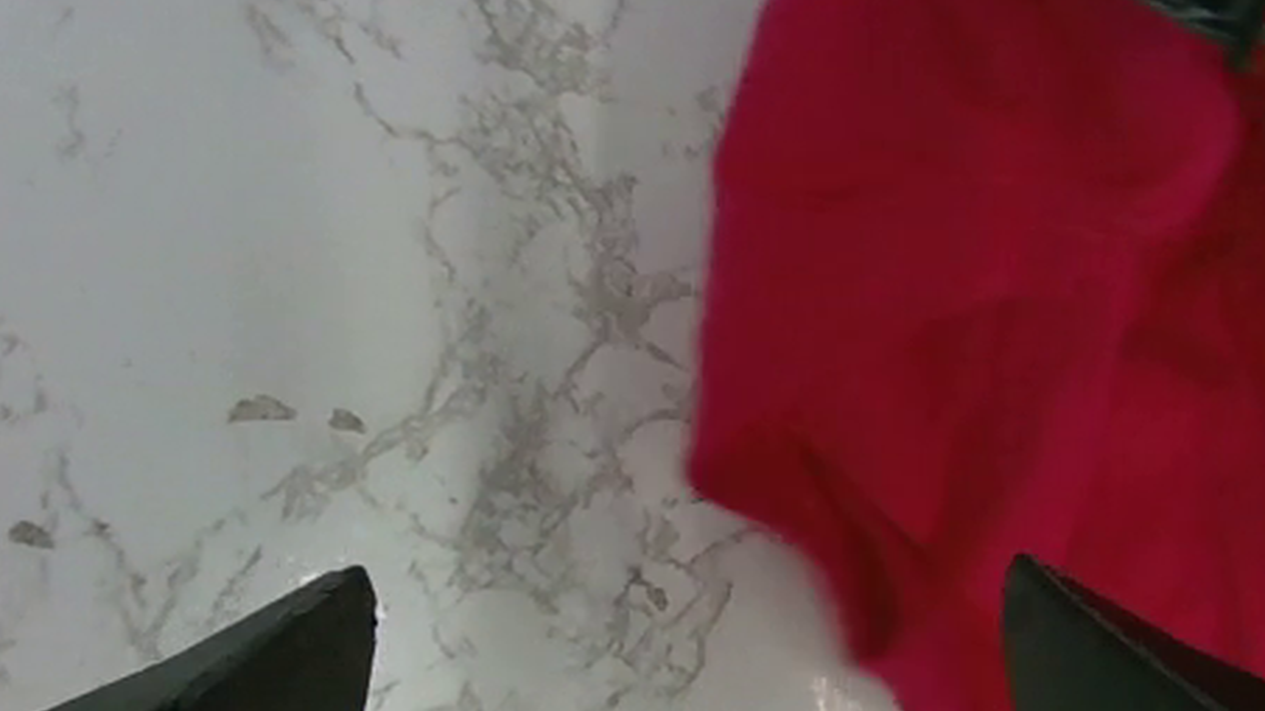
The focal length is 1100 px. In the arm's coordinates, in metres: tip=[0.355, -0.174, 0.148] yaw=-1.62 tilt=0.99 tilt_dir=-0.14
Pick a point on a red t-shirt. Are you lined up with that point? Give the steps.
Red t-shirt: at (1087, 300)
Spot straight below the gripper: (614, 585)
Offset right in the image ≈ 0.119 m
Offset up in the image ≈ 0.073 m
Image right, in the arm's axes = (cos(yaw), sin(yaw)) = (cos(-1.62), sin(-1.62)) = (-0.049, -0.999)
Image up, in the arm's axes = (-sin(yaw), cos(yaw)) = (0.999, -0.049)
Move = offset right · image right + offset up · image up = 0.119 · (-0.049, -0.999) + 0.073 · (0.999, -0.049) = (0.067, -0.122) m
Target = tip + move = (0.355, -0.174) + (0.067, -0.122) = (0.422, -0.296) m
Distance to move = √(0.067² + (-0.122)²) = 0.139 m
Lined up (within 0.02 m)? 0.139 ≥ 0.02, so no
